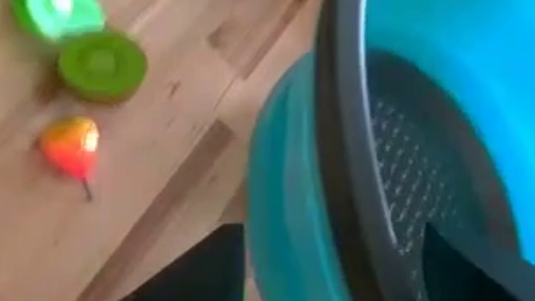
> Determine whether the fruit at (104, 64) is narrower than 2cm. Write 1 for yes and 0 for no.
0
